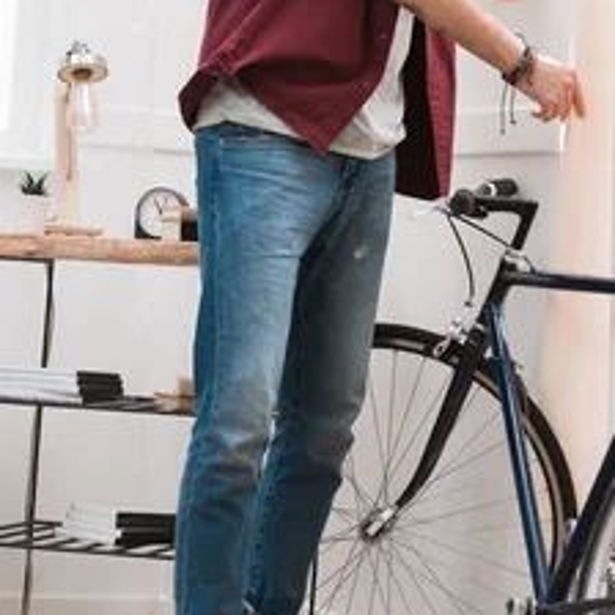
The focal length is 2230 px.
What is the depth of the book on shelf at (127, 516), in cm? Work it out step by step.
Opposite edges: (65, 515), (175, 520)
Real size ≈ 18.7 cm
Size in the image = √((175 - 65)² + (520 - 515)²) = 110 px
Depth = focal length × real size / size in the image = 2230 × 18.7 / 110 = 379.1 cm
